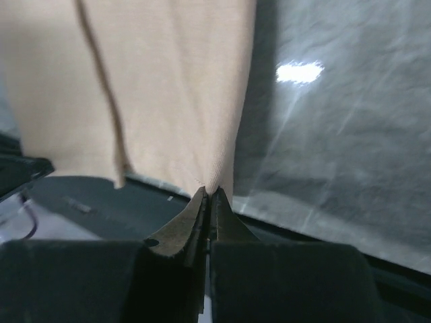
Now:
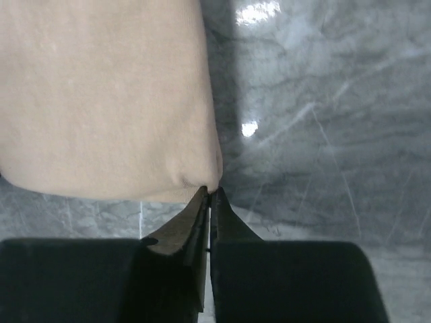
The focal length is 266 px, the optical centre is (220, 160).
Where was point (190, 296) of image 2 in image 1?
on the gripper
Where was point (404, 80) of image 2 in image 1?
out of view
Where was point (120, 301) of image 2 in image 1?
on the gripper
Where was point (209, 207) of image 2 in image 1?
on the gripper
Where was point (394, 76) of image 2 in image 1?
out of view
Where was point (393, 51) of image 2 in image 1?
out of view
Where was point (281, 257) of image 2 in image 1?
on the gripper
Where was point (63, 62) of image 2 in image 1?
out of view
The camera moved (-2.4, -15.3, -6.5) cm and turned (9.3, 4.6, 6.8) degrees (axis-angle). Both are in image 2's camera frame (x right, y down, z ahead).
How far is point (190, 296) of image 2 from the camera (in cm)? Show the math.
Match in image 1: it moves with the camera, so can't triangulate
Depth by eye ≈ 6.1 cm
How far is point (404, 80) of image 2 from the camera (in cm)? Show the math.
Match in image 1: out of view, so can't triangulate
Depth by eye ≈ 9.4 cm
